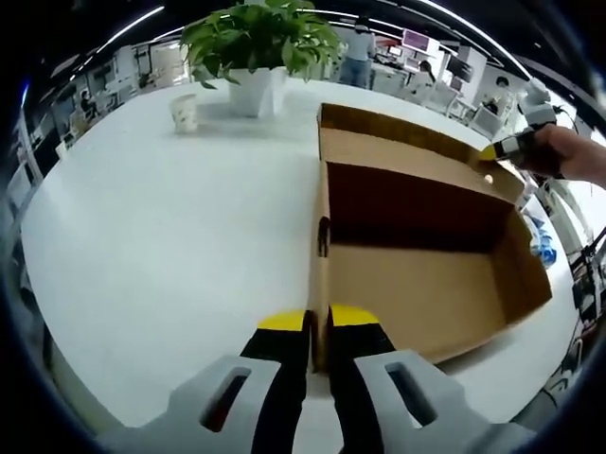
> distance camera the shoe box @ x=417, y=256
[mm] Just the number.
208
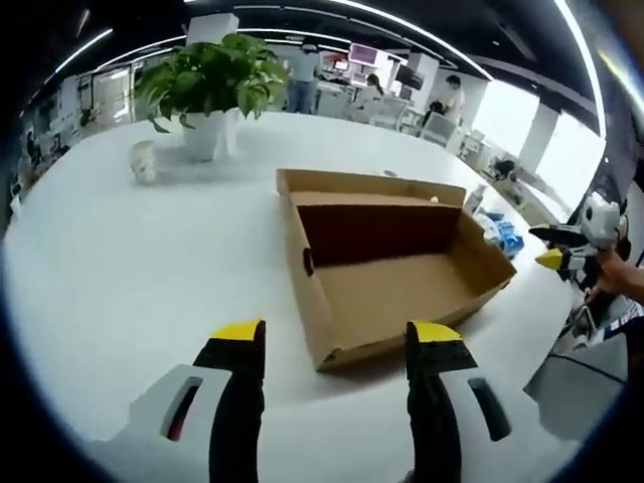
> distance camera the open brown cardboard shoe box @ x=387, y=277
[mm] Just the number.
288
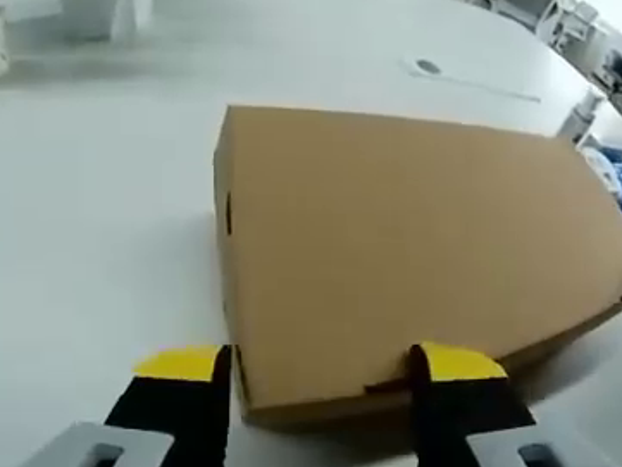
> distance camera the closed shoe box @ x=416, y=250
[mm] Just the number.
156
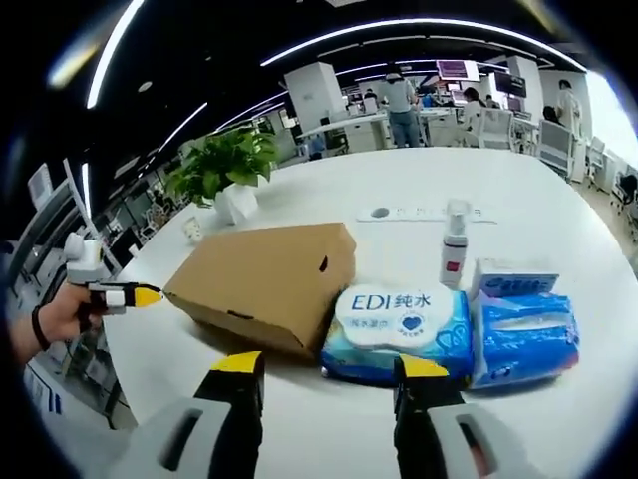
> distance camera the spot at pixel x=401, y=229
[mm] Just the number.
369
